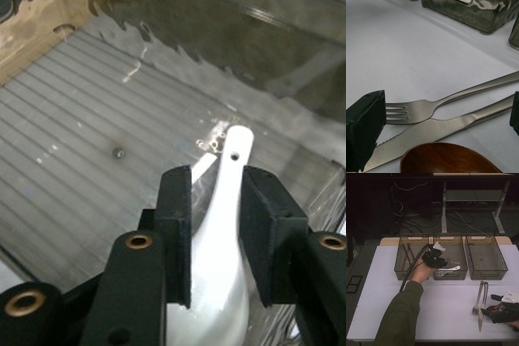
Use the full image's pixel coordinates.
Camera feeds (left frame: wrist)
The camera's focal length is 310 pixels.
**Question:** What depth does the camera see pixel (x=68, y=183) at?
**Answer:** The depth is 19.5cm.

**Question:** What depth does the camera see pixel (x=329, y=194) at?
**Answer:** The depth is 18.4cm.

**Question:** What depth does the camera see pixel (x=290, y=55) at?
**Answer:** The depth is 16.5cm.

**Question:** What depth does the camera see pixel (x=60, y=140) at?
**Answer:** The depth is 21.1cm.

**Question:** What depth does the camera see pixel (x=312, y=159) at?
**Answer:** The depth is 19.6cm.

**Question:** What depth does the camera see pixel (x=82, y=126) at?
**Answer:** The depth is 21.6cm.

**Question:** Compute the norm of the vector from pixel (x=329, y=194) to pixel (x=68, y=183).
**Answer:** Somewhere around 15.9cm.

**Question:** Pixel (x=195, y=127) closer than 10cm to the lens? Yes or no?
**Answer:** No.

